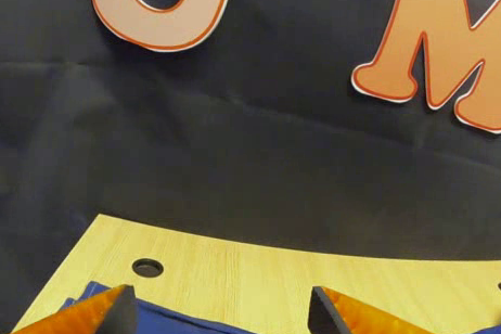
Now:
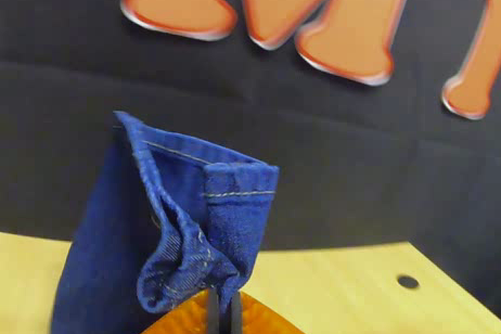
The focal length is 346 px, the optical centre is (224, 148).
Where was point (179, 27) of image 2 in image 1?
[385, 95]
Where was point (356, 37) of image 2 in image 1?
[490, 101]
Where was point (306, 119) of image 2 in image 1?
[453, 158]
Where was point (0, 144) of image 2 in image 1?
[236, 167]
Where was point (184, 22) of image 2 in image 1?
[389, 92]
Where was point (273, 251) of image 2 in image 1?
[413, 261]
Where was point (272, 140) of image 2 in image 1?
[429, 173]
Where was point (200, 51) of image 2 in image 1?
[392, 110]
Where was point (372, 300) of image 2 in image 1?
[481, 300]
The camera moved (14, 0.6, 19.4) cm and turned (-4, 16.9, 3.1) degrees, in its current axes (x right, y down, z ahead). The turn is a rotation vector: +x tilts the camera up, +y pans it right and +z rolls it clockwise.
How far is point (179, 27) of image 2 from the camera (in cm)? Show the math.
Match in image 1: (385, 95)
Lens distortion: too large to triangulate
Depth ≈ 36.1 cm
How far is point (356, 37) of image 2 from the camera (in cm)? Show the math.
Match in image 1: (490, 101)
Lens distortion: too large to triangulate
Depth ≈ 40.0 cm
